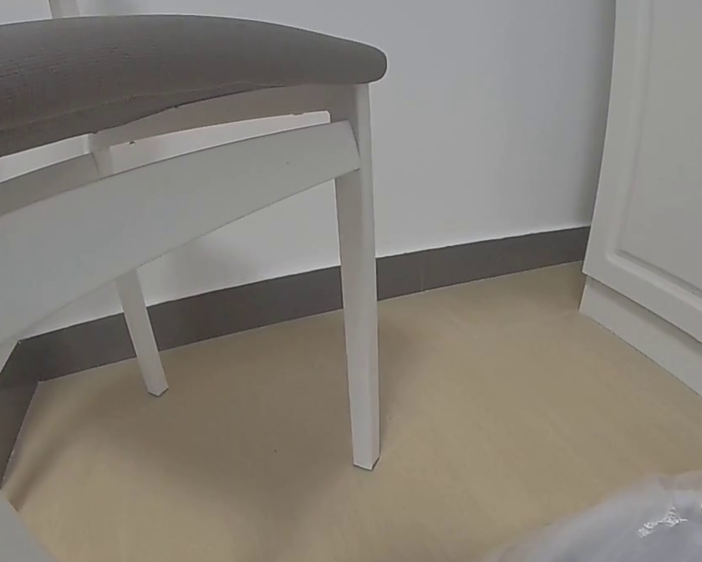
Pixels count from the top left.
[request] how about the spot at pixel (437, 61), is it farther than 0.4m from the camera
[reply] Yep
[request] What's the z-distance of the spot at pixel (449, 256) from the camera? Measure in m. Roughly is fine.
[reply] 0.93
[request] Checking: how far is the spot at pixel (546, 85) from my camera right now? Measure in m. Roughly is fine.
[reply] 0.85
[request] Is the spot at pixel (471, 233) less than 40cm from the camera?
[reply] Nope
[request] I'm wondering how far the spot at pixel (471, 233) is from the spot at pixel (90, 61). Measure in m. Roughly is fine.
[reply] 0.88
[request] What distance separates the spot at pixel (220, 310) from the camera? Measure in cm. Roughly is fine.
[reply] 78
